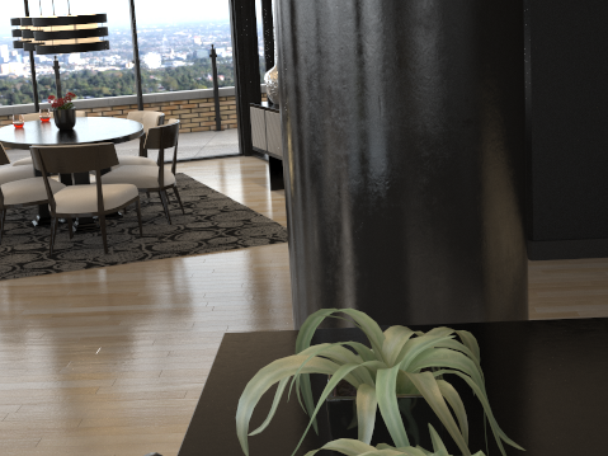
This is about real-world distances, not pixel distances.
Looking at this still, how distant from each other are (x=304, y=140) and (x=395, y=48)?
36cm

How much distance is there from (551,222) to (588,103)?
768mm

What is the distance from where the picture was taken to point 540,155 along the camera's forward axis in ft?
22.8

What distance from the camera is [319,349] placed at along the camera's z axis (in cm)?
143

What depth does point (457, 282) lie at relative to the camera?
3257 mm

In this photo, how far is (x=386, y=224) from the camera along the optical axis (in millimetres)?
3142

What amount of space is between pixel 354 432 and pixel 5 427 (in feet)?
11.9

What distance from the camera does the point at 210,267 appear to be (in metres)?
7.40

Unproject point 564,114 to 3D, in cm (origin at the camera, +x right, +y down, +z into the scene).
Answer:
(159, -69, 689)

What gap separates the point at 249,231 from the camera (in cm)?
837

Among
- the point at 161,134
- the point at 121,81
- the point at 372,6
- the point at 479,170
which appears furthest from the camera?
the point at 121,81

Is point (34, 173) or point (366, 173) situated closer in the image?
point (366, 173)

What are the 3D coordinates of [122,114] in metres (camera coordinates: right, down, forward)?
(-1.96, -1.22, 12.09)

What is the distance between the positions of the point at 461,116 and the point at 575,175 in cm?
398

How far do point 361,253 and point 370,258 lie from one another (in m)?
0.03

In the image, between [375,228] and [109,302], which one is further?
[109,302]

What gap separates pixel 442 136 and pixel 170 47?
9.32 metres

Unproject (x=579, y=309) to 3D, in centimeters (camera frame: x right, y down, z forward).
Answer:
(146, 43, 598)

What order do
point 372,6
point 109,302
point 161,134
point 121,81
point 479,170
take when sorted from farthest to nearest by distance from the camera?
point 121,81 > point 161,134 > point 109,302 > point 479,170 > point 372,6

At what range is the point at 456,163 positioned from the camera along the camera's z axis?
10.5 feet

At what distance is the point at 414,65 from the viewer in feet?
10.1

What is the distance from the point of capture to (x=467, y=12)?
10.3 feet

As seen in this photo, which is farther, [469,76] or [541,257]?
[541,257]
